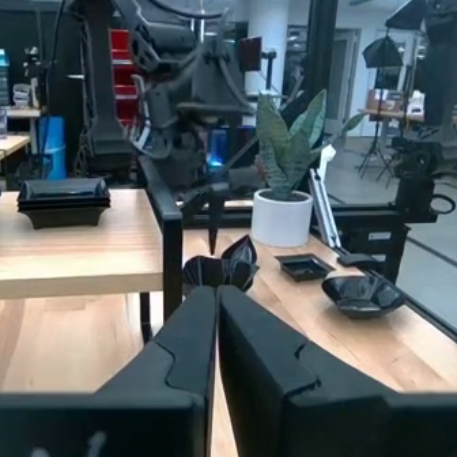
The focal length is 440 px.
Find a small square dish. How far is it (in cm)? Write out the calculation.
Position in the image: (305, 268)
Edges: (280, 267), (332, 267)
Size in the image = 332 − 280 = 52 px
Real size ≈ 7.2 cm
Depth = focal length × real size ÷ size in the image = 440 × 7.2 ÷ 52 = 60.9 cm
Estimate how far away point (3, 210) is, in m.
0.346
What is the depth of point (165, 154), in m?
0.504
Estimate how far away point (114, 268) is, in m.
0.249
